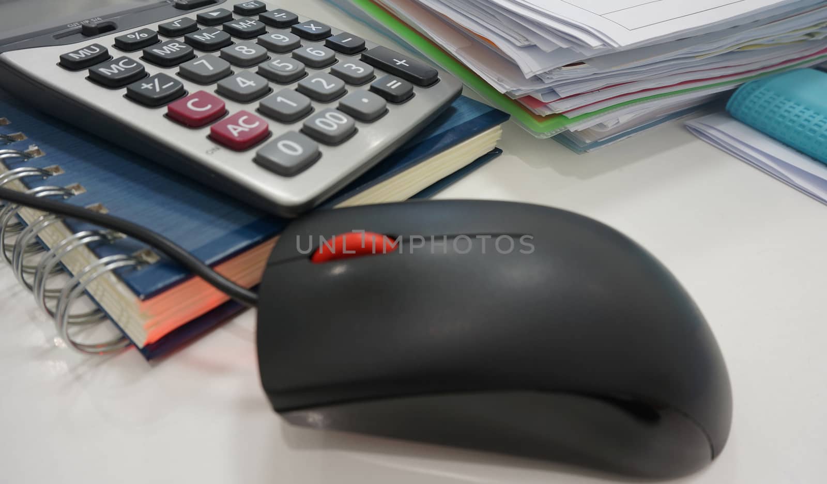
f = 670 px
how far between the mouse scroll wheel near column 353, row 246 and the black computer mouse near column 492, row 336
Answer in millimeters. ~40 mm.
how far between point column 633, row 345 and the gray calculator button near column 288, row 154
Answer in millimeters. ~98 mm.
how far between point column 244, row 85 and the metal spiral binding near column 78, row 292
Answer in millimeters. ~79 mm.
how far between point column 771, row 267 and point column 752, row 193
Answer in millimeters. ~44 mm.
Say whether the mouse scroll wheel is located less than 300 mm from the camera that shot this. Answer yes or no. Yes.
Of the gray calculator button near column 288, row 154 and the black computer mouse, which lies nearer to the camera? The black computer mouse.
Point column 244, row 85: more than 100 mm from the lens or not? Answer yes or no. Yes.
